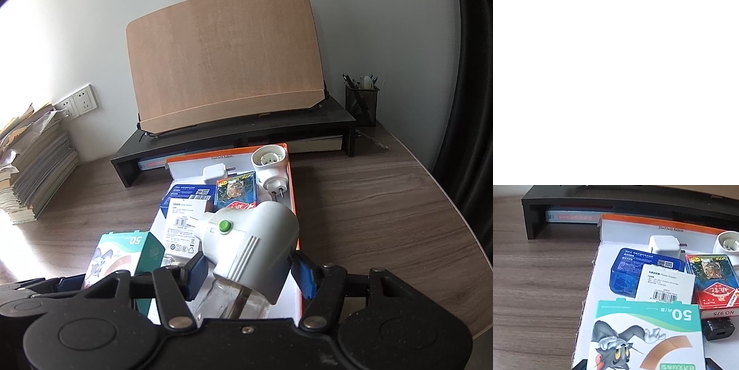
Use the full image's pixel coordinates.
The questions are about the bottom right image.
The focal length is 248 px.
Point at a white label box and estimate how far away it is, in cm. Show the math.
Location: (668, 287)
Edges: (639, 282), (693, 289)
Size in pixels = sqrt((693 - 639)**2 + (289 - 282)**2) = 54 px
Real size ~ 5.9 cm
Distance = focal length * real size / size in pixels = 248 * 5.9 / 54 = 27.1 cm
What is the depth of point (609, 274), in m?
0.342
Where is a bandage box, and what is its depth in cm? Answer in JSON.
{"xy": [648, 360], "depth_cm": 13.7}
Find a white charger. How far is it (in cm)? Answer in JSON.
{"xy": [665, 245], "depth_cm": 35.8}
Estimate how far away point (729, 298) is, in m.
0.271
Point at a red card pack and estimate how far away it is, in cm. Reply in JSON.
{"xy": [718, 290], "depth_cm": 28.0}
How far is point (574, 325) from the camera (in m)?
0.278
